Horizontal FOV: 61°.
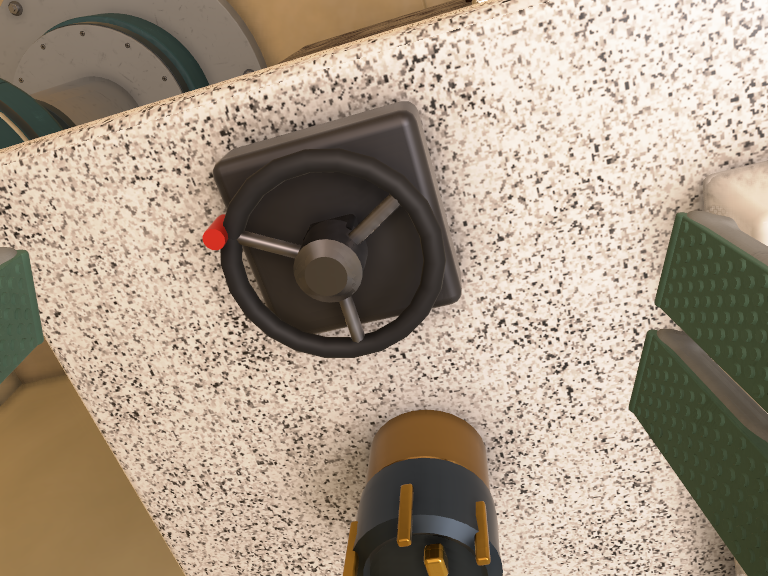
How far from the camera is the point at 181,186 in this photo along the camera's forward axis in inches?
16.22

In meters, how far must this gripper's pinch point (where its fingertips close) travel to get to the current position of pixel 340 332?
0.278

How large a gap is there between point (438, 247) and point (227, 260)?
112 millimetres

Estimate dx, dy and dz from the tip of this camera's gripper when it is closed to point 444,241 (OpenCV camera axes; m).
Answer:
(0.043, -0.032, 0.200)

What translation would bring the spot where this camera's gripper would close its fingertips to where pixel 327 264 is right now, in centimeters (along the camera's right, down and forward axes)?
(-2.0, -1.7, 15.3)

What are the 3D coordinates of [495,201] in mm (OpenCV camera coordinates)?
(68, -53, 401)

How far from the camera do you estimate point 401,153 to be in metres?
0.352

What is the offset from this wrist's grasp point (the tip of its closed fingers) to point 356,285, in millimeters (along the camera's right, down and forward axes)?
(-6, -6, 163)

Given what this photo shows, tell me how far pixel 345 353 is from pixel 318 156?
0.113m

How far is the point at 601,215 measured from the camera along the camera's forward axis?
1.313ft

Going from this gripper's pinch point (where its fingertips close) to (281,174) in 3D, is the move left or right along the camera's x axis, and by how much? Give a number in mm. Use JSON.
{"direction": "left", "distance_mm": 42}

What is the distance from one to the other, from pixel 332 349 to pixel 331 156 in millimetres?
110

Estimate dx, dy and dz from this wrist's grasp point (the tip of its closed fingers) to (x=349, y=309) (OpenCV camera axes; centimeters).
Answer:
(-1.0, 0.7, 18.3)

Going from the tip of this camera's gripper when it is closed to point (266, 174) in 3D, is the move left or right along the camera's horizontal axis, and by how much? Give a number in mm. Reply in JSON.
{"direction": "left", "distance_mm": 50}

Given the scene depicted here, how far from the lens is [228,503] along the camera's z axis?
0.532m

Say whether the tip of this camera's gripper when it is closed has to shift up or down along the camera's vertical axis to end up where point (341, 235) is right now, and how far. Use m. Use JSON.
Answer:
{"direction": "up", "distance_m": 0.032}

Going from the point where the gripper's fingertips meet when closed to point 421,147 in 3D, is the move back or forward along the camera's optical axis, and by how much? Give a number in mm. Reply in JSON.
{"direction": "forward", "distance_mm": 178}

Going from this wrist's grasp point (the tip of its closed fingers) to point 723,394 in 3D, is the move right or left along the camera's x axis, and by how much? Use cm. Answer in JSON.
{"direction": "right", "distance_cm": 8.7}

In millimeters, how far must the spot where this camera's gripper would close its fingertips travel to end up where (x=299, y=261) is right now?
163

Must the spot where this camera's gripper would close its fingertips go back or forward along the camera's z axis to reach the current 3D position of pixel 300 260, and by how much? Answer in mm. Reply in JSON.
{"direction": "forward", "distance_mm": 157}
